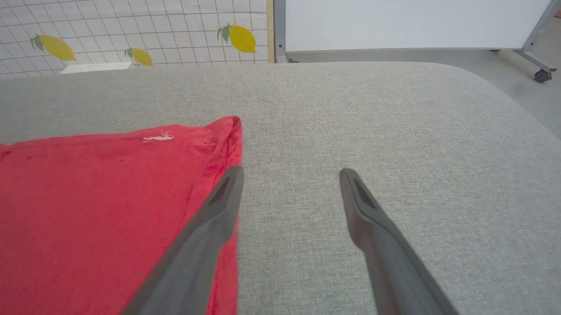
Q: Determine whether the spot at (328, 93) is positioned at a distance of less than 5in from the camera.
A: no
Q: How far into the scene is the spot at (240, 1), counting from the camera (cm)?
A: 69.9cm
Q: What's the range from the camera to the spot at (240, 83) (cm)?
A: 30.5cm
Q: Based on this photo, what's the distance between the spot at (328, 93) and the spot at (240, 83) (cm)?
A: 11.0cm
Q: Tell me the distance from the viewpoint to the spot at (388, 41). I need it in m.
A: 1.002m
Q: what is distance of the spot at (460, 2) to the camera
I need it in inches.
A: 35.4in
